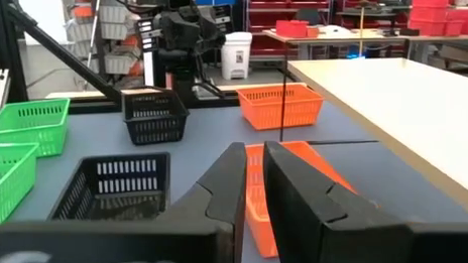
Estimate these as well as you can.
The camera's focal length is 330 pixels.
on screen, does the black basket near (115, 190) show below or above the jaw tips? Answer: In the picture, the black basket near (115, 190) is below the jaw tips.
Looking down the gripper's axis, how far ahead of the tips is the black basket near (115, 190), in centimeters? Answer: Still 23.4 centimeters.
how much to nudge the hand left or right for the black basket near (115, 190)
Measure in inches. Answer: 5.5 inches to the left to line up with the black basket near (115, 190).
